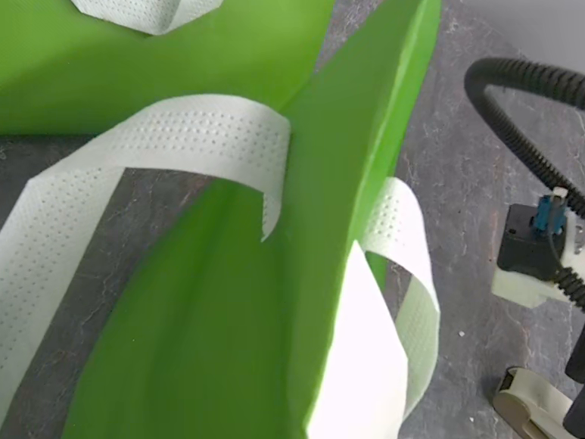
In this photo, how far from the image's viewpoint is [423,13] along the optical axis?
5.48 inches

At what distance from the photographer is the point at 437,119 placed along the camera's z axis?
0.487 meters

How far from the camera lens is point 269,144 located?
0.139 meters

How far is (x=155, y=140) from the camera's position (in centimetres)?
14.3

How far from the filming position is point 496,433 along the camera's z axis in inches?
14.32

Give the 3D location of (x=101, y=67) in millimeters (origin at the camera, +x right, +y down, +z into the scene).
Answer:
(-107, -79, 281)

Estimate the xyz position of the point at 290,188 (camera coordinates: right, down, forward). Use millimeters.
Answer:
(-1, -8, 130)

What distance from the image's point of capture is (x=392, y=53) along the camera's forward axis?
0.132 m

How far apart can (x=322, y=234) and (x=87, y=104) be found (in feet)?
0.770

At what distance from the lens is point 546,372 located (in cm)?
40.5

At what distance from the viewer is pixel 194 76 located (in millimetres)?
302

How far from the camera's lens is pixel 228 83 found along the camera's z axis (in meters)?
0.313

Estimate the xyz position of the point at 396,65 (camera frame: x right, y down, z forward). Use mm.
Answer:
(26, -37, 128)
